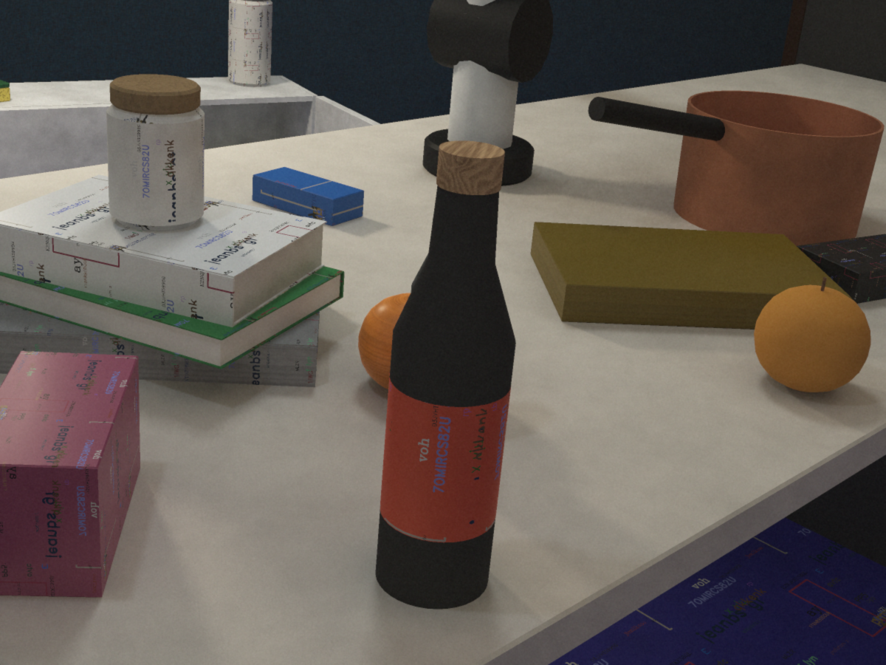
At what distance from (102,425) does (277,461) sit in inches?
5.95

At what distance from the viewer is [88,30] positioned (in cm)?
350.2

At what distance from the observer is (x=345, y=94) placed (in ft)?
13.08

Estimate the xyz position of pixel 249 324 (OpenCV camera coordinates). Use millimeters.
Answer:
(-127, -5, 792)

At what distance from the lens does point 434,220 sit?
0.56 m

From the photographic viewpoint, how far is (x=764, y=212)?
119.8 cm

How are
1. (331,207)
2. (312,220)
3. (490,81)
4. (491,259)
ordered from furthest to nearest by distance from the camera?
(490,81) → (331,207) → (312,220) → (491,259)

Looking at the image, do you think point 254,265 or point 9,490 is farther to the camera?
point 254,265

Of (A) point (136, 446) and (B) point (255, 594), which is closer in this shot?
(B) point (255, 594)

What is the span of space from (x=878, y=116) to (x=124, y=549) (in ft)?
5.05

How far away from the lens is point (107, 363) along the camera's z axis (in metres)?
0.67

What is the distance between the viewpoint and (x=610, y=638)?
2067mm

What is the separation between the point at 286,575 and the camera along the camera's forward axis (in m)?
0.63

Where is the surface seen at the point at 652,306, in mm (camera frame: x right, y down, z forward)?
(170, -21, 979)

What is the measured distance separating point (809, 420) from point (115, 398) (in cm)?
48.2

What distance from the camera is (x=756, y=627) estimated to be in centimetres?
213.1

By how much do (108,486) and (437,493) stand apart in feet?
0.54
